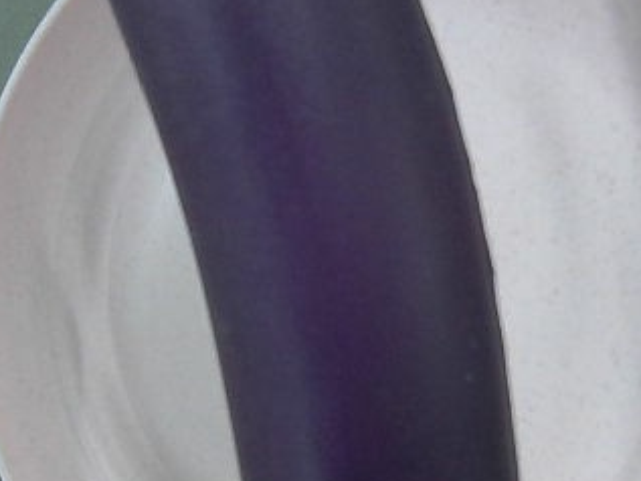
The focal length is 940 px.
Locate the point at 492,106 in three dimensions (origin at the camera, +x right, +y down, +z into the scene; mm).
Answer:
(41, -32, 224)

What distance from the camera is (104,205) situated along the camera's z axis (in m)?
0.256

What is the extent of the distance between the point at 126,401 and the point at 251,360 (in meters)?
0.128

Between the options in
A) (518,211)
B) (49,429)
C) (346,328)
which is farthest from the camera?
(49,429)

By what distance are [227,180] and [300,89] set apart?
0.053ft

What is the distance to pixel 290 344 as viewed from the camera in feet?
0.431

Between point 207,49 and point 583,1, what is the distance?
4.33 inches

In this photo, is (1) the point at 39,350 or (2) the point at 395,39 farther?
(1) the point at 39,350

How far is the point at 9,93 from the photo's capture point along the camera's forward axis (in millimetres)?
245

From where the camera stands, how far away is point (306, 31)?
0.134m

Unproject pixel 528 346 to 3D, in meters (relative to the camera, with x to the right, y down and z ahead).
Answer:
(0.049, 0.025, 0.218)

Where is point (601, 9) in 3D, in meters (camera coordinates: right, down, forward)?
(0.062, -0.051, 0.208)

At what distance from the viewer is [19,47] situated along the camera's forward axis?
281mm

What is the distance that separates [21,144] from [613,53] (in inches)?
5.89

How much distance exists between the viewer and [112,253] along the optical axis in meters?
0.256

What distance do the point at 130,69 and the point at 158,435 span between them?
97mm

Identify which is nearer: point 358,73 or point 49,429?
point 358,73

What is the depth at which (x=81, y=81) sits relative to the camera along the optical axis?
0.818 ft

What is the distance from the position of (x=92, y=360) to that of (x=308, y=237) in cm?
14.2

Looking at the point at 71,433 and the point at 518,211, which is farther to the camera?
the point at 71,433

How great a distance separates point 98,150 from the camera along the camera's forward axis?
0.254 meters

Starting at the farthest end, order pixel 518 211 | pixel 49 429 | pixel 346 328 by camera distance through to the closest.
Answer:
pixel 49 429
pixel 518 211
pixel 346 328

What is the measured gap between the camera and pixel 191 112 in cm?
13.5
